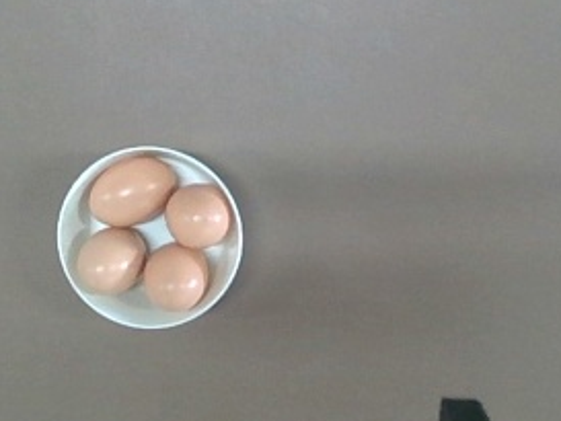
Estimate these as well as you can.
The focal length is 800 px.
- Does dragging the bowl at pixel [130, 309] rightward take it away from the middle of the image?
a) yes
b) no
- b
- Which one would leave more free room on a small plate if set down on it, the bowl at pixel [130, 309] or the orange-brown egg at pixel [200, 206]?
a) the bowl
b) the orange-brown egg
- b
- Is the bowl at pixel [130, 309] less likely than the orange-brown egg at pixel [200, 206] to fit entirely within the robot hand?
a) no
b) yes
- b
